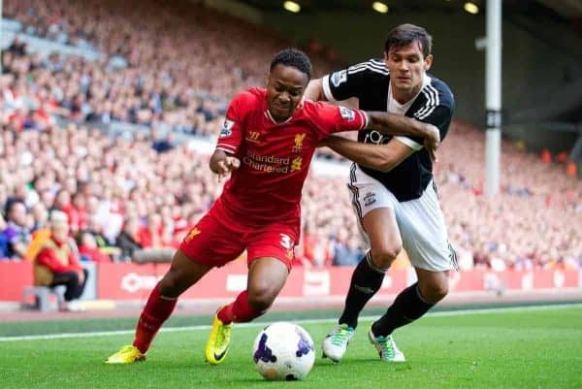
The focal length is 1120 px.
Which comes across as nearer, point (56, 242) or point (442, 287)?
point (442, 287)

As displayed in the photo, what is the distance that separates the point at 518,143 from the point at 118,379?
39.7m

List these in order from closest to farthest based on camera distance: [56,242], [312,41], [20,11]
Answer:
[56,242] → [20,11] → [312,41]

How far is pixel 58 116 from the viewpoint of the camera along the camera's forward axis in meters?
19.8

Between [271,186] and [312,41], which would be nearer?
[271,186]

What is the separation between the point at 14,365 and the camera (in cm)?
780

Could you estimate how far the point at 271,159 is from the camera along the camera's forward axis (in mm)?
7461

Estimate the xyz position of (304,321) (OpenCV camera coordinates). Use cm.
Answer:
(17, 164, 1443)

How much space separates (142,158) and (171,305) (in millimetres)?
12008

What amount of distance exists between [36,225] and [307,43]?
3001cm

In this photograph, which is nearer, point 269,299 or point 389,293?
point 269,299

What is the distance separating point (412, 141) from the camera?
7.75m

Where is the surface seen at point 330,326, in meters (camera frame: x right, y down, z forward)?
(0.47, 1.58, 13.35)

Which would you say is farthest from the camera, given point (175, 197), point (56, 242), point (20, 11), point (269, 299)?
point (20, 11)

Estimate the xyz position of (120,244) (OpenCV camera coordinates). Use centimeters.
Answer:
(-258, 76, 1689)

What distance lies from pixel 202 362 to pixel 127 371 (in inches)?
35.1

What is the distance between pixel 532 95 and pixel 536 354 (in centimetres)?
3804

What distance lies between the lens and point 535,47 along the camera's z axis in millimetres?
45844

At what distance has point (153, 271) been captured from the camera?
17.2 m

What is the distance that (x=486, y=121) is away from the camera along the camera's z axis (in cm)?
3241

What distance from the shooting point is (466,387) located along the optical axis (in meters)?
6.51

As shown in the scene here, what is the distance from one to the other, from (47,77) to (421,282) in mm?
13402

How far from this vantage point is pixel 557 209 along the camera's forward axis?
36.6 meters
